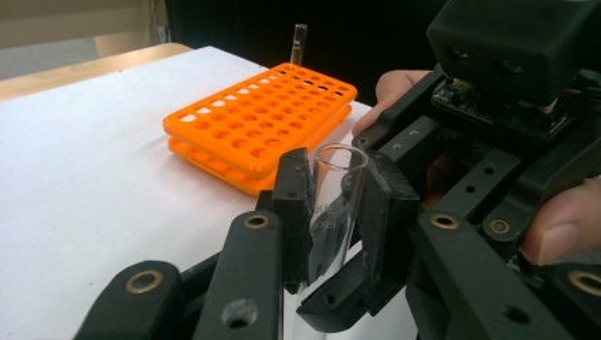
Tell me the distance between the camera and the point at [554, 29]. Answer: It's roughly 84mm from the lens.
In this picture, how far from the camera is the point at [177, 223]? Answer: Maybe 266mm.
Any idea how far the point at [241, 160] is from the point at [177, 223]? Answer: About 77mm, straight-line.
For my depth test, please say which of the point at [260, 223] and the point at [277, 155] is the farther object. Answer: It would be the point at [277, 155].
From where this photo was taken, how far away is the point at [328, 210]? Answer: That's 87mm.
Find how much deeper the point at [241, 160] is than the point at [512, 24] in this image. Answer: I'd say 180mm.
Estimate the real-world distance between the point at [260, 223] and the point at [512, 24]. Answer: ~93mm
